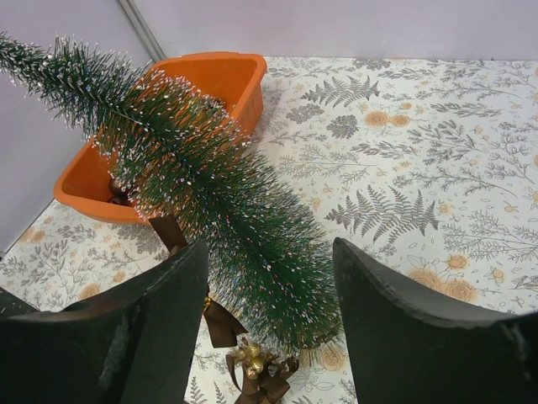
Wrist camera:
Prompt: Find x, y, z, in centimetres, such that the tree is at the fingertip point plus (x, y, z) along the camera axes x right, y down, z forward.
Response: (-6.3, -6.4, 5.7)

Prompt: Where does the brown bow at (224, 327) lie, in centimetres, relative to the point between the gripper's closed fingertips? Use camera axes x right, y down, z forward.
Response: (-3.4, 7.4, 10.1)

